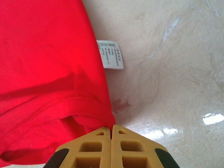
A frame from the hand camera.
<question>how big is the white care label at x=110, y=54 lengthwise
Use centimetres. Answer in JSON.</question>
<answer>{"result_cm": 3.1}</answer>
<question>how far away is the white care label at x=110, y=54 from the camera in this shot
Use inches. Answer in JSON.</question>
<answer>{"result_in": 5.7}</answer>
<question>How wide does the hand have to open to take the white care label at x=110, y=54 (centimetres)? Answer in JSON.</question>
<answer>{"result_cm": 2.1}</answer>
